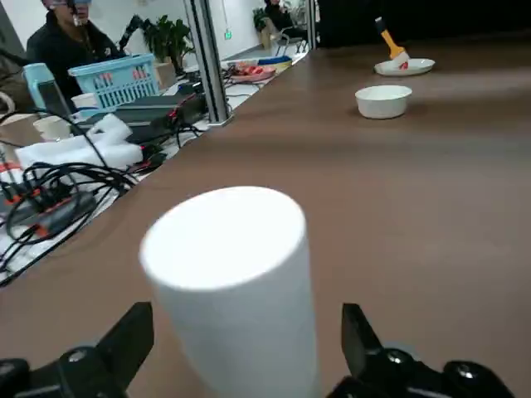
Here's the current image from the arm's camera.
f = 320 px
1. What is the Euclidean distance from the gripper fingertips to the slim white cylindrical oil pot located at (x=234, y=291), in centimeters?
6.5 cm, roughly.
